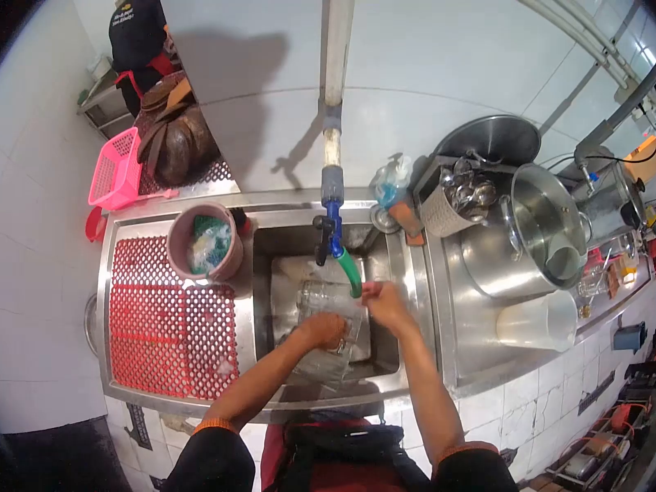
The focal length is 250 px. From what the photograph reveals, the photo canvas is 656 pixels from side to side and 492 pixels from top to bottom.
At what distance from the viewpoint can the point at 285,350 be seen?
42.6cm

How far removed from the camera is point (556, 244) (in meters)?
0.46

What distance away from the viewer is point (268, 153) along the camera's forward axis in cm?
52.4

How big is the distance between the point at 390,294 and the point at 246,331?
35.0 centimetres

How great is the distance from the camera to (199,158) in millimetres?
651

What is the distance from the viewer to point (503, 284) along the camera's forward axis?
1.822 feet

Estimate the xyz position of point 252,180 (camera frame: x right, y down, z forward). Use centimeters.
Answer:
(-19.4, -16.8, 61.5)

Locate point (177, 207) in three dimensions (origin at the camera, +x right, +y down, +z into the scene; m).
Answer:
(-0.445, -0.115, 0.643)

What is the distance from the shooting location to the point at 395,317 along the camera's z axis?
40.9 centimetres

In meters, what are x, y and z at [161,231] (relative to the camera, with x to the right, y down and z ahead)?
(-0.500, -0.047, 0.634)

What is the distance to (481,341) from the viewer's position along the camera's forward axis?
567mm

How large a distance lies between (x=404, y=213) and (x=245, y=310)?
47.0cm

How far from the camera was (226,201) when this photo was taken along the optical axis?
659mm

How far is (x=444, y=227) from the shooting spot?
0.56 meters

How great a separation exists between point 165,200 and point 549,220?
3.866 ft

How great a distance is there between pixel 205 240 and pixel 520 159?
0.86 metres

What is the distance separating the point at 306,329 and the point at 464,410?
58.12 inches
